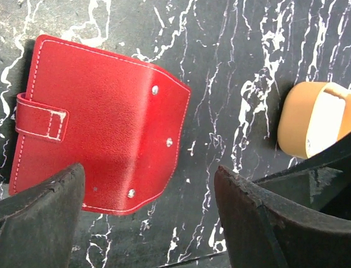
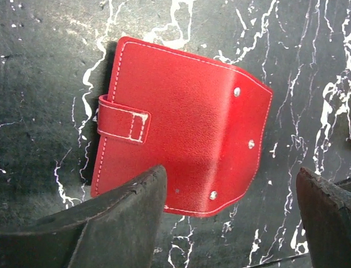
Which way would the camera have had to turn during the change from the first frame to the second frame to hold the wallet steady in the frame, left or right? right
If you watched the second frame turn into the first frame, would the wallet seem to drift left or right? left
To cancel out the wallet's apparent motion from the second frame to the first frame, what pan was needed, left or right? left
